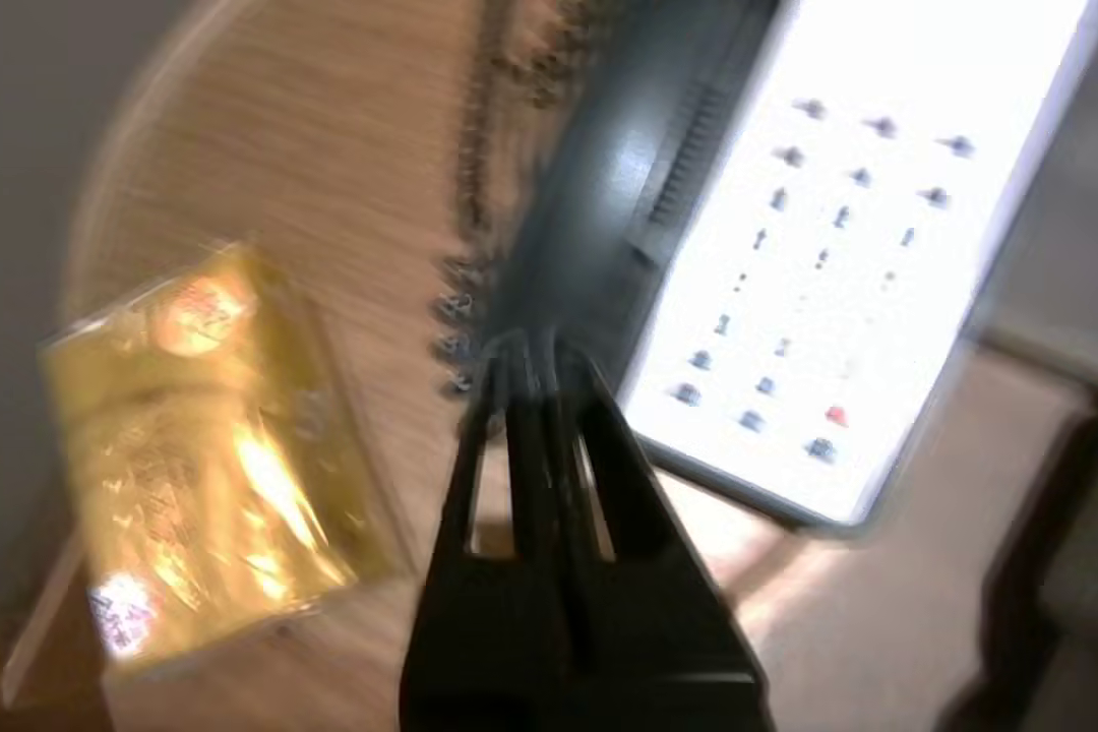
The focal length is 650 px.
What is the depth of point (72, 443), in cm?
25.0
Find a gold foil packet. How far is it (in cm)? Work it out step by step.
Position in the image: (261, 430)
Edge pixels: (74, 502), (346, 398)
Apparent size = sqrt((346 - 74)^2 + (502 - 398)^2) = 291 px
Real size ≈ 11.4 cm
Distance = focal length * real size / apparent size = 650 * 11.4 / 291 = 25.5 cm
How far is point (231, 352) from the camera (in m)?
0.26
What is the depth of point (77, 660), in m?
0.36
